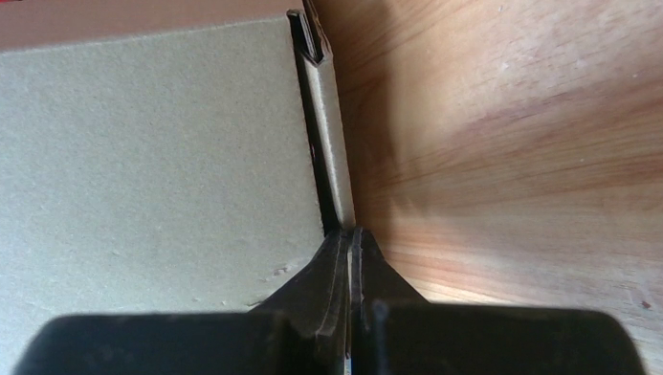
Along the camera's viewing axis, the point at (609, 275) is 92 mm out.
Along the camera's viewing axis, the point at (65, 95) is 111 mm out.
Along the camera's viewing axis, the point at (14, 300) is 146 mm out.
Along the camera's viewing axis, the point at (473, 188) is 117 mm out.
